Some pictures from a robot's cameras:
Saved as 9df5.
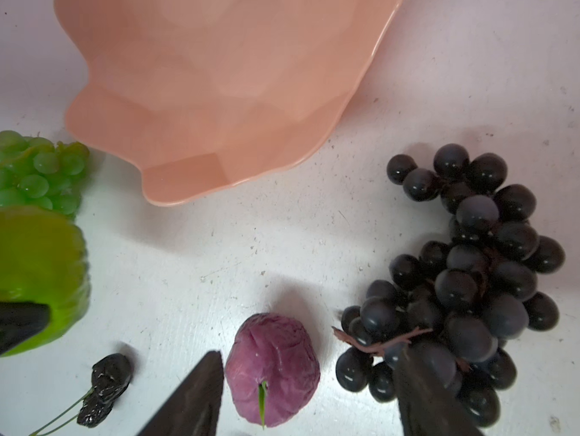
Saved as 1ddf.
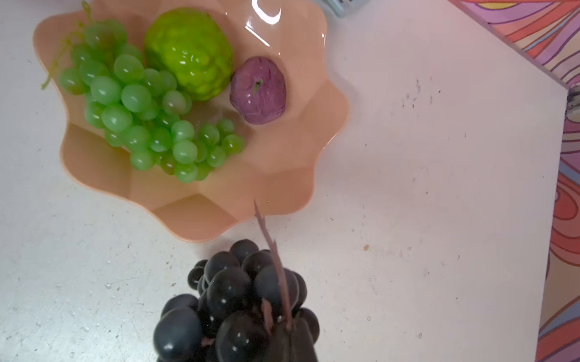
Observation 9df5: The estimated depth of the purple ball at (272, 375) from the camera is 16.7 cm.
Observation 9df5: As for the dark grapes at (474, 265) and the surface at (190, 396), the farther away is the dark grapes at (474, 265).
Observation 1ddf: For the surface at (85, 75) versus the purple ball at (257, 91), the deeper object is the purple ball at (257, 91).
